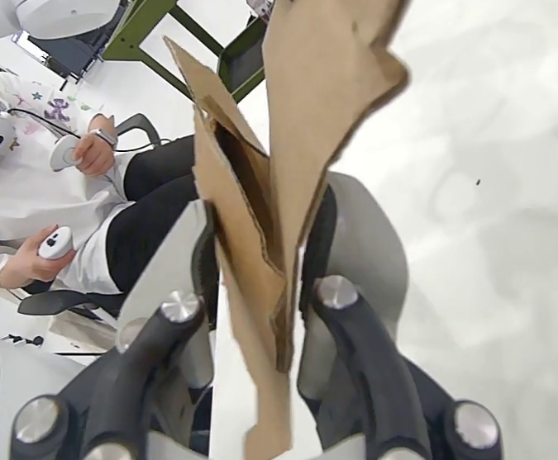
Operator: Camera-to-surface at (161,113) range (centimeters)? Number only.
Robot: 264.0
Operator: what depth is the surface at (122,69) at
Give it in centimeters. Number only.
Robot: 360.9
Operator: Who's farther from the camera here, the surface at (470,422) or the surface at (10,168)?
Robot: surface at (10,168)
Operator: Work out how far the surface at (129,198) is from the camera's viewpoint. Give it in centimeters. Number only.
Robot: 90.7
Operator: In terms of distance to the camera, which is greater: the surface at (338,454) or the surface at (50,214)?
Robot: surface at (50,214)
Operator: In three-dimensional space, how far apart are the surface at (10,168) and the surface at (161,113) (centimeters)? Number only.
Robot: 198.5
